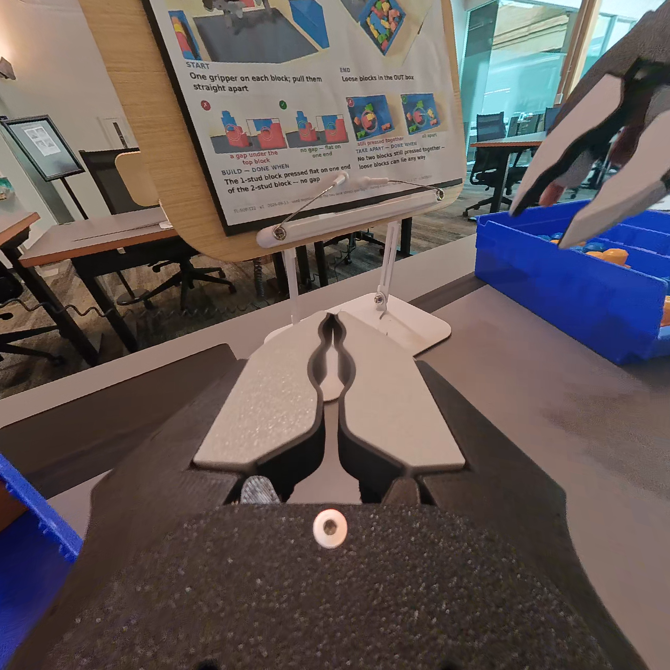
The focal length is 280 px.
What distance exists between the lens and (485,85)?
478.2cm

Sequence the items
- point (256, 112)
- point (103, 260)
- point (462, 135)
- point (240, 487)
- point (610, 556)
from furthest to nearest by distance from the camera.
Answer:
point (103, 260) > point (462, 135) > point (256, 112) > point (610, 556) > point (240, 487)

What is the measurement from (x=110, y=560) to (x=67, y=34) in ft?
24.13

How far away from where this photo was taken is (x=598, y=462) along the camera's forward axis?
22.4 cm

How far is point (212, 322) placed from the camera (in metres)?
1.88

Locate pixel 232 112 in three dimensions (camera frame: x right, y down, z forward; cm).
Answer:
(-8.1, -17.6, 22.2)

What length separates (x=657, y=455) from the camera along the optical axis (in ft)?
0.73

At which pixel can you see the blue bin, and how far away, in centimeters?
[561,290], 34.4 centimeters

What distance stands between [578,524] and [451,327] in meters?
0.24

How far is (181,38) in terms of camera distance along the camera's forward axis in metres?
0.20

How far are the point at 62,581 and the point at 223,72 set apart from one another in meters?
0.38

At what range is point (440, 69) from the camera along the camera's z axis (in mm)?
300

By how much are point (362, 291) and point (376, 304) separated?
0.218ft

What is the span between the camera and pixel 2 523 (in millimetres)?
218

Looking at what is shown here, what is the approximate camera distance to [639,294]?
262mm

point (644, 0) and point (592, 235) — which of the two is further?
point (644, 0)

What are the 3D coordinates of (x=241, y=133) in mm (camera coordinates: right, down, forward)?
(-76, -163, 227)

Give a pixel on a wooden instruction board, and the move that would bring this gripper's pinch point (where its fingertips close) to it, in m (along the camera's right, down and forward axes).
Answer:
(308,109), offset (-0.022, -0.190, 0.105)

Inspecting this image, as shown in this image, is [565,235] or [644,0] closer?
[565,235]
